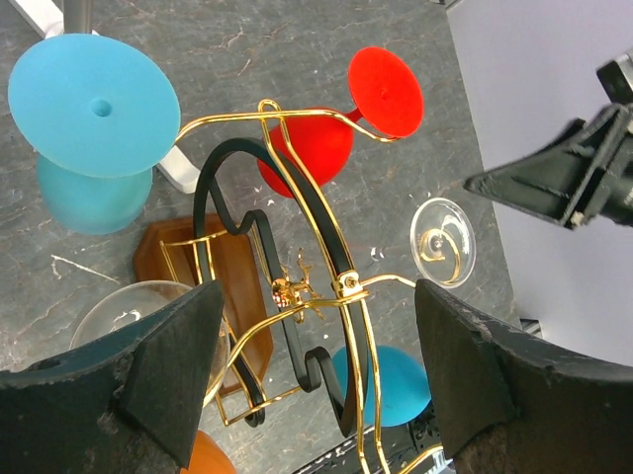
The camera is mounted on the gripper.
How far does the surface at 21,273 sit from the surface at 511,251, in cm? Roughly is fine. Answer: 85 centimeters
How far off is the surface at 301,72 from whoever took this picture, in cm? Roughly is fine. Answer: 58 centimeters
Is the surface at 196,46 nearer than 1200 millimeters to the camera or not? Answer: Yes
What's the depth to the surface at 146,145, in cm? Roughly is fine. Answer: 20 centimeters
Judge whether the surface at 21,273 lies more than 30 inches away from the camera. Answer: No
